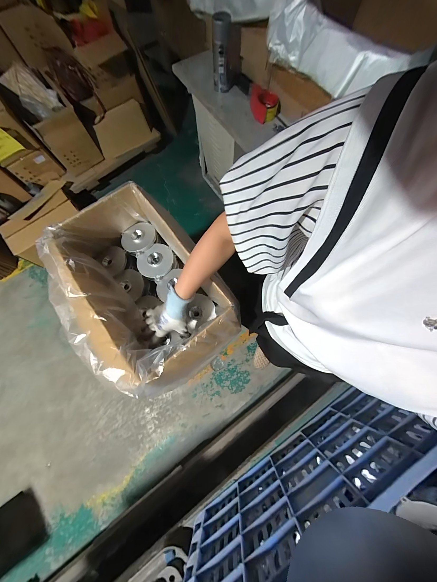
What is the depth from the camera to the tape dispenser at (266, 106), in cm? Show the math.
Edges: (260, 86), (260, 123)
Real span parallel to the image plane ≈ 14.2 cm
Span in pixels = 123 - 86 = 37 px
Focal length ≈ 210 px
Distance from the camera = focal length * real span / span in pixels = 210 * 14.2 / 37 = 80.6 cm
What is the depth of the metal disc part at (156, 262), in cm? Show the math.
Edges: (140, 273), (172, 251)
Real span parallel to the image plane ≈ 11.9 cm
Span in pixels = sqrt((172 - 140)^2 + (273 - 251)^2) = 39 px
Distance from the camera = focal length * real span / span in pixels = 210 * 11.9 / 39 = 64.1 cm
